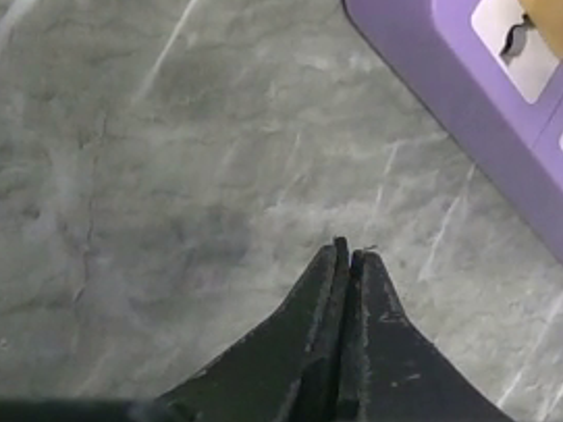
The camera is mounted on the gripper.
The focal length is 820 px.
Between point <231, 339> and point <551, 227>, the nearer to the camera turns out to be point <231, 339>.
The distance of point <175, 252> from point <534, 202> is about 4.3 inches.
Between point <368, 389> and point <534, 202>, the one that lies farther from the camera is point <534, 202>.
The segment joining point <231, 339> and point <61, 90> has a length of 3.0 inches.
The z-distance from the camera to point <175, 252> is 7.7 inches.
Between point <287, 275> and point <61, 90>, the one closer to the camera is point <61, 90>.
